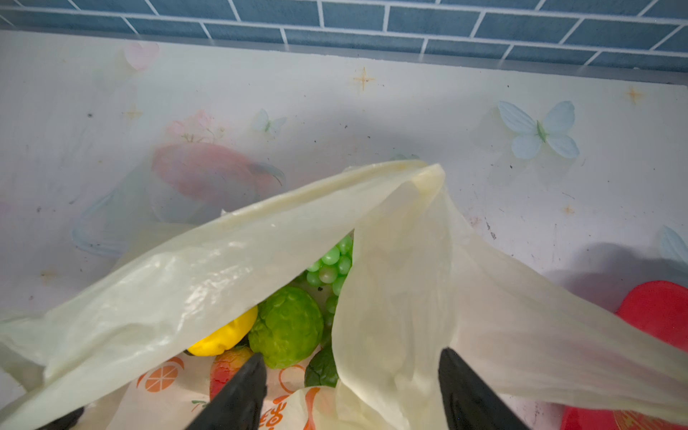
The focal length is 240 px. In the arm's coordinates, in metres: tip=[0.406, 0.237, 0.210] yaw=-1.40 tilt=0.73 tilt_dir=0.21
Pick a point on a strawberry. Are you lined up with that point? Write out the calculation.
Strawberry: at (225, 366)
Going straight down, the gripper lands at: (353, 314)
Offset right in the picture ~ -0.124 m
Offset up in the picture ~ -0.043 m
Picture right, in the arm's axes = (cos(yaw), sin(yaw)) = (cos(-1.40), sin(-1.40)) = (0.170, -0.985)
Picture up, in the arm's axes = (-sin(yaw), cos(yaw)) = (0.985, 0.170)
Move = offset right * picture right + offset up * picture up = -0.124 * (0.170, -0.985) + (-0.043) * (0.985, 0.170) = (-0.063, 0.115) m
New position = tip + move = (0.406, 0.237) + (-0.063, 0.115) = (0.343, 0.352) m
Distance to move = sqrt((-0.063)**2 + 0.115**2) = 0.131 m
Lined up (within 0.02 m)? 0.131 >= 0.02, so no
